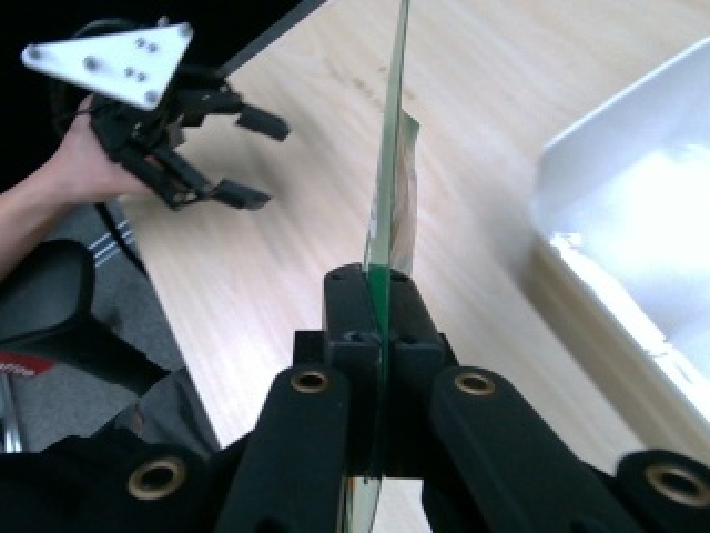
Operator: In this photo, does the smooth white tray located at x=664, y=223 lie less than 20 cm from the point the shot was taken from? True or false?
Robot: false
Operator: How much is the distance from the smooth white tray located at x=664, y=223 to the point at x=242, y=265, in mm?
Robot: Just about 314 mm.
